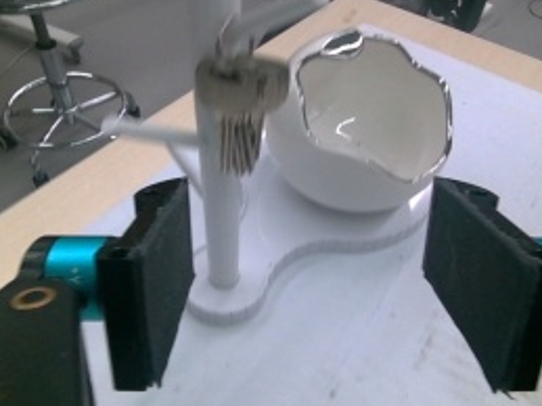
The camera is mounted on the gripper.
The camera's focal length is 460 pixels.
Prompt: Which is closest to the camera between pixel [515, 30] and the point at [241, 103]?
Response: The point at [241, 103]

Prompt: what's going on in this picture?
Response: a gripper's black fingers are on either side of a white stand with a post and a tilted, silver-rimmed bowl on a table, with a wheeled stool behind.

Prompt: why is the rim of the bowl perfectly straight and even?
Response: it isn't, the rim is wavy.

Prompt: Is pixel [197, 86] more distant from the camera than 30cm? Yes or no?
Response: No

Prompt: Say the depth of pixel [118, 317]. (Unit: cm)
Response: 7.5cm

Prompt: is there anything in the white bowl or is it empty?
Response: the white bowl looks empty.

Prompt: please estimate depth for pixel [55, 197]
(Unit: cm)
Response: 37.2cm

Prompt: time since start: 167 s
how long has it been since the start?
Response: 167 seconds

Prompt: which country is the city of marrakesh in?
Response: marrakesh is in morocco.

